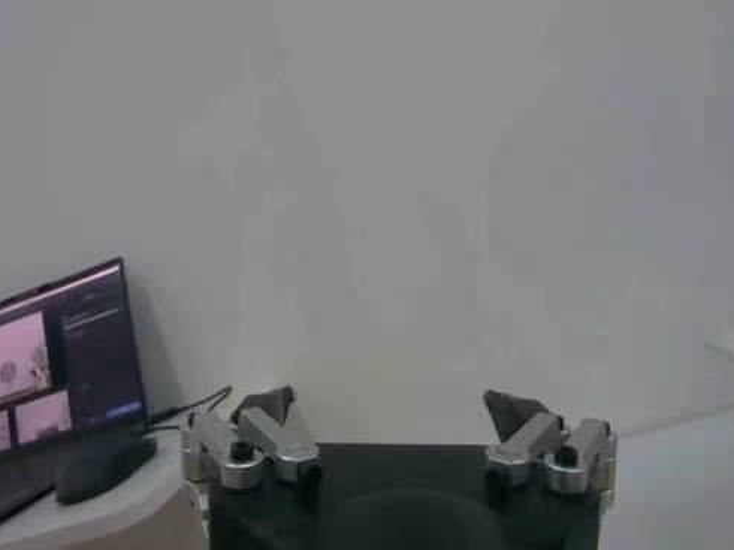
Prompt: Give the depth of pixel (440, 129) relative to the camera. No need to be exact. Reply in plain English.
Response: I'd estimate 67 centimetres.

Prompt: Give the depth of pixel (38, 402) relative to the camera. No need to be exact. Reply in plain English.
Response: I'd estimate 76 centimetres.

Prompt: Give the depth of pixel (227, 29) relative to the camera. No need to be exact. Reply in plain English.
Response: I'd estimate 72 centimetres.

